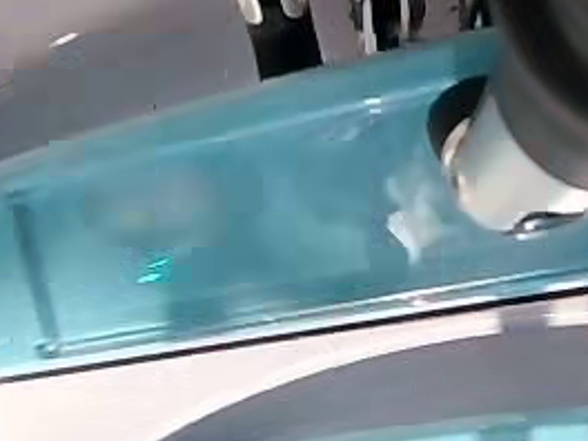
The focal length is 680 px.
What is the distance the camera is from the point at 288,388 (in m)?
0.189

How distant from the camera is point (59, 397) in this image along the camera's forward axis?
0.771ft

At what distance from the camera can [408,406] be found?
0.169 m

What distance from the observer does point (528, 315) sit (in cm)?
15.6

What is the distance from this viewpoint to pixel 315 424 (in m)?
0.184

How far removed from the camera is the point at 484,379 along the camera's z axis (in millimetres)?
159
